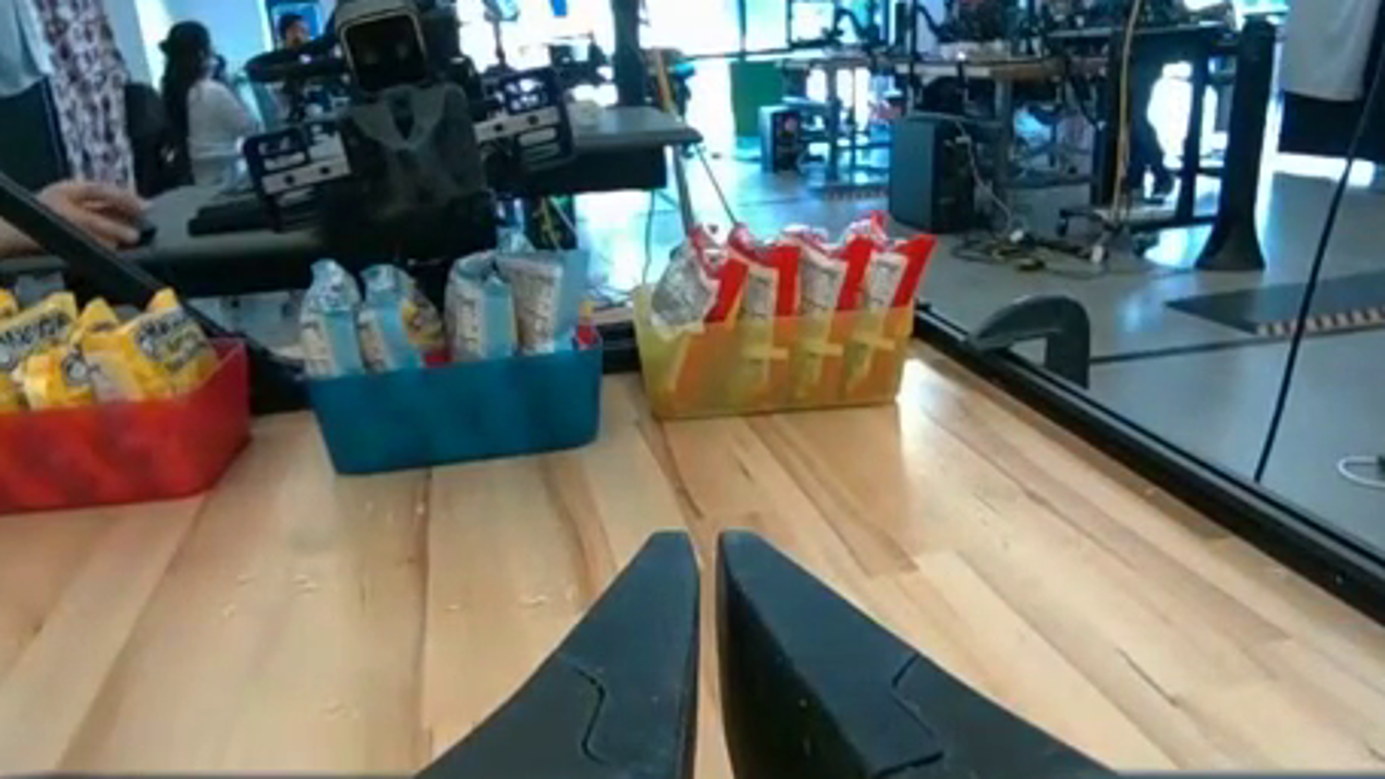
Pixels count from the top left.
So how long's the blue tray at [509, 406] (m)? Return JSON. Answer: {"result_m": 0.168}
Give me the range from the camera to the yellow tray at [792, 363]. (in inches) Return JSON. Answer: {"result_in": 25.5}
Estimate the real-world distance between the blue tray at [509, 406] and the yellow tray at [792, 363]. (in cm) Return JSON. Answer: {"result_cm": 18.7}
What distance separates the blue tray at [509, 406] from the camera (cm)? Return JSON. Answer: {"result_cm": 61.0}
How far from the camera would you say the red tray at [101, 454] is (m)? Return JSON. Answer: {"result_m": 0.585}
